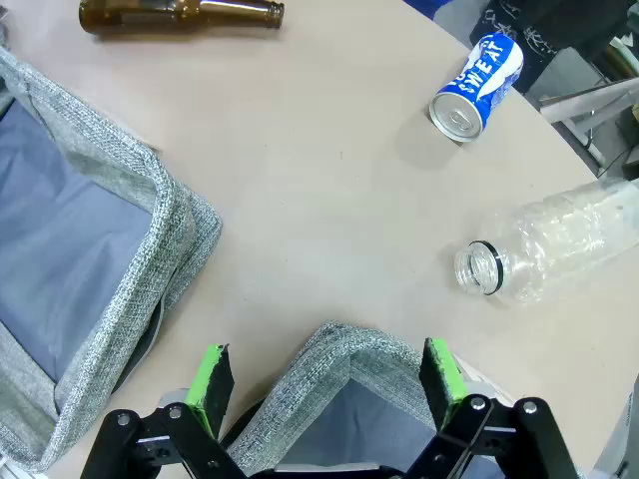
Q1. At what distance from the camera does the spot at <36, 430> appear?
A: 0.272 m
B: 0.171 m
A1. B: 0.171 m

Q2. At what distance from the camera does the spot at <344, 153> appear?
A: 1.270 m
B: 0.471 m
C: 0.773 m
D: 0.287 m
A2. D: 0.287 m

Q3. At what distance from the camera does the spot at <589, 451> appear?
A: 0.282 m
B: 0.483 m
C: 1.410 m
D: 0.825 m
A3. A: 0.282 m

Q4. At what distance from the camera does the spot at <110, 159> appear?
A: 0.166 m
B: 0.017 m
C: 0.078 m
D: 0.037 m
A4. A: 0.166 m

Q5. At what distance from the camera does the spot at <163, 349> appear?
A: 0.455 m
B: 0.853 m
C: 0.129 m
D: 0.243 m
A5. D: 0.243 m

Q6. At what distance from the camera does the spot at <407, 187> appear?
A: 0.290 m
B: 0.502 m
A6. A: 0.290 m

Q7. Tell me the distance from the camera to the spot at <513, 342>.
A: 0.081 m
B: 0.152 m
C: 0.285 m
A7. C: 0.285 m

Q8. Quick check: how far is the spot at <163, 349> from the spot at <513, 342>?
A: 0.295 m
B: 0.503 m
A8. A: 0.295 m

